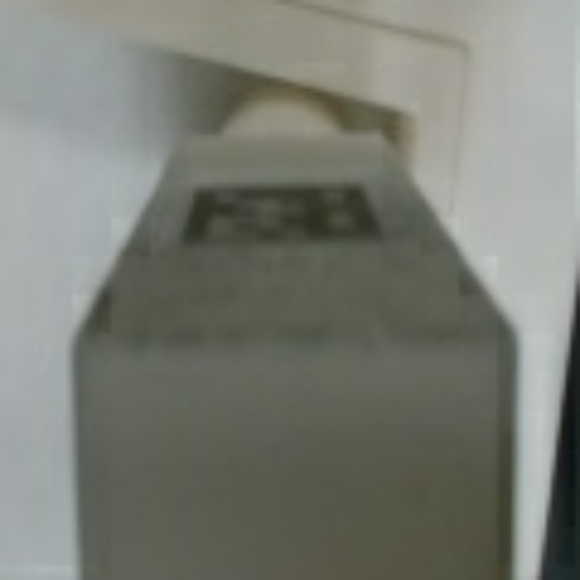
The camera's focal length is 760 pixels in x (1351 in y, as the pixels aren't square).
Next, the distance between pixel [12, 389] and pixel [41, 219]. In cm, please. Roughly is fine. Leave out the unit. 2
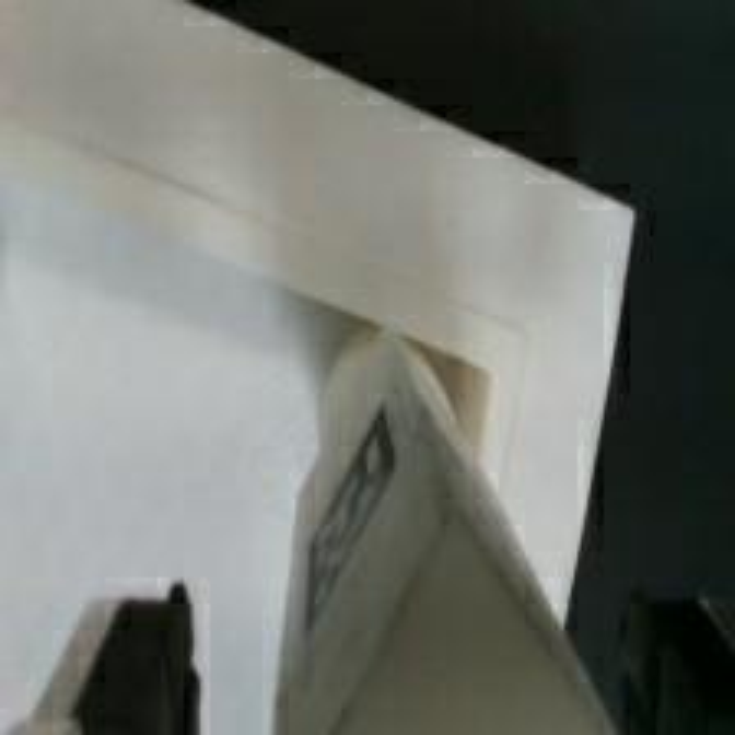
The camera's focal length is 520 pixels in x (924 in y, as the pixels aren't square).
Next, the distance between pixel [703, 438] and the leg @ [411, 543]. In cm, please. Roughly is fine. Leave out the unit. 13
